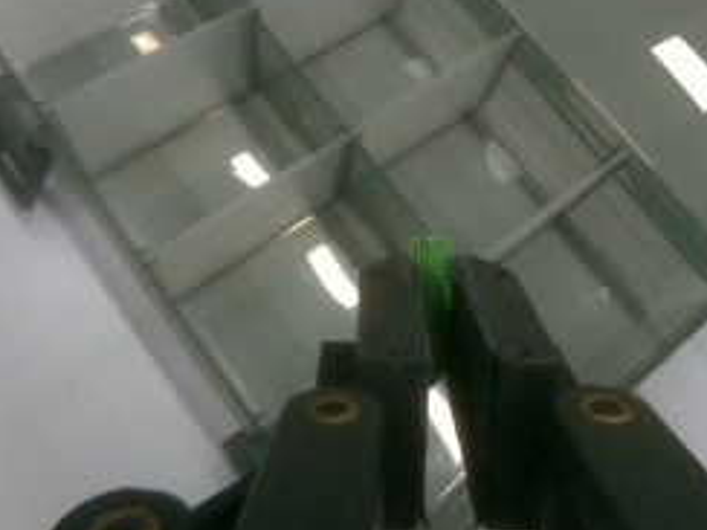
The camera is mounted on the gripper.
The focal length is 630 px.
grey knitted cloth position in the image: Not in view
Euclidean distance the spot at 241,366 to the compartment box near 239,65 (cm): 9.2
